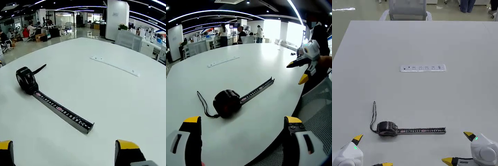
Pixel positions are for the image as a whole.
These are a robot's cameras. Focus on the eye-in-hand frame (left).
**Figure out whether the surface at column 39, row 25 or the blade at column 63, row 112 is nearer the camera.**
The blade at column 63, row 112

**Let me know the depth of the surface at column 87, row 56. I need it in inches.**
Roughly 24.6 inches

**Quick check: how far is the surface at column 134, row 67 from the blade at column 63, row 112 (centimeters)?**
Roughly 51.4 centimeters

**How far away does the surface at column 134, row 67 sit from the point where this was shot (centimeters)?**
Roughly 55.5 centimeters

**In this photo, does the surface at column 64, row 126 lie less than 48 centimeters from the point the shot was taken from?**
Yes

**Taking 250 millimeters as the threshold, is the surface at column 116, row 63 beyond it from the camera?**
Yes

